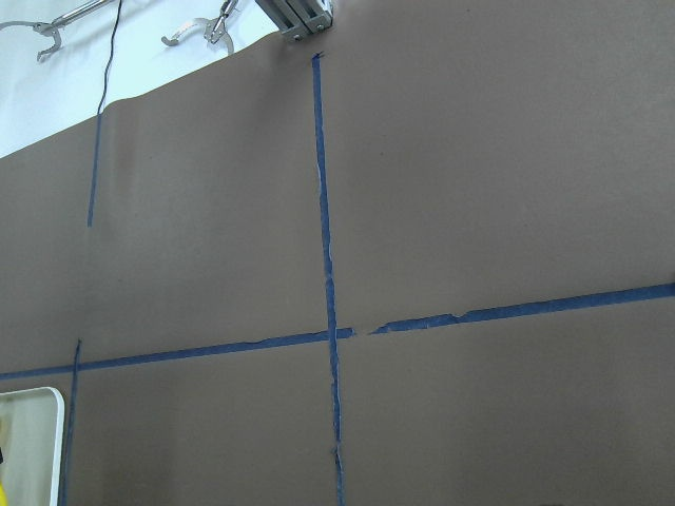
1. From where this photo was taken, how far away is the point at (336, 433)? Reply in plain English.
Somewhere near 473 mm.
2. What's the 3D distance the point at (602, 328) to the point at (293, 58)? Reply in plain English.
About 467 mm.
3. hey which is further back, the point at (169, 471) or the point at (540, 439)
Reply in plain English.
The point at (169, 471) is deeper.
4. how far away is the point at (293, 58) from the camera in this shot
Reply in plain English.
Roughly 618 mm from the viewpoint.
5. The point at (249, 436) is it farther from camera than the point at (118, 240)? Write 1 for yes and 0 for no.
0
6. What's the depth to the point at (602, 328)? Reply in plain English.
Looks like 391 mm.
